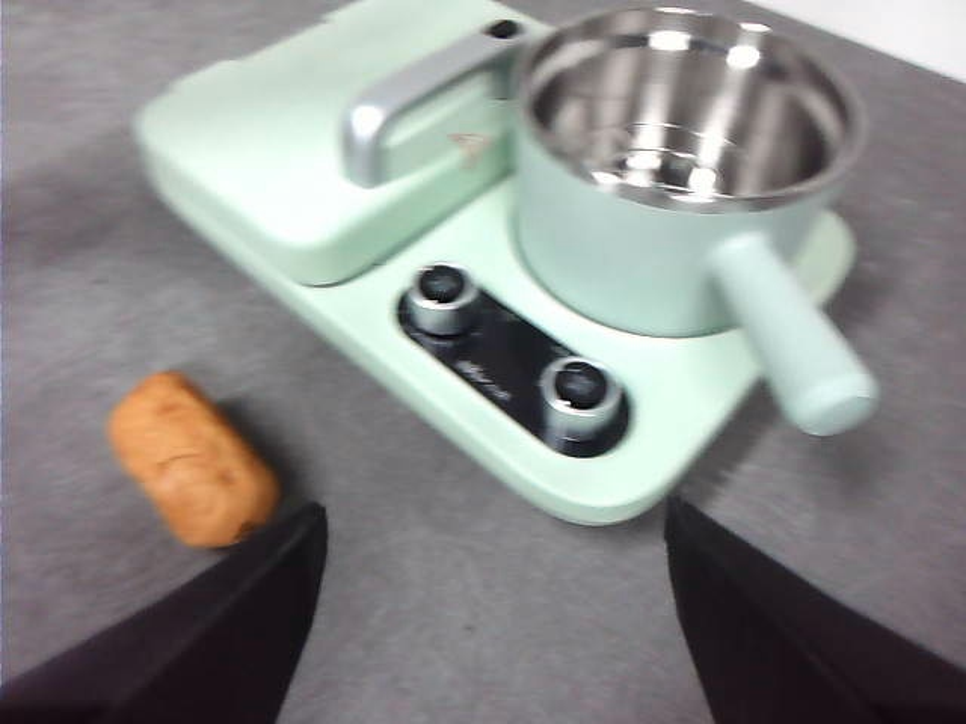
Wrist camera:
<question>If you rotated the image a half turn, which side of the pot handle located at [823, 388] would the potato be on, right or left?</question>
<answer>Right.</answer>
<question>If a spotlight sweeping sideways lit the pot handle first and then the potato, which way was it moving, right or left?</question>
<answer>Left.</answer>
